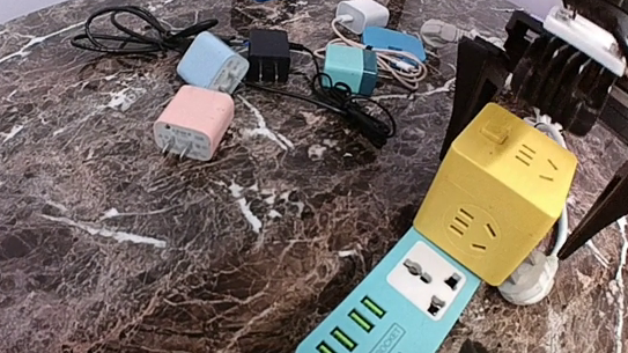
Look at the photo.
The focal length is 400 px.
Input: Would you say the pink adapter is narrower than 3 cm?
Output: no
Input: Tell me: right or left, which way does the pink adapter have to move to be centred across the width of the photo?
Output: right
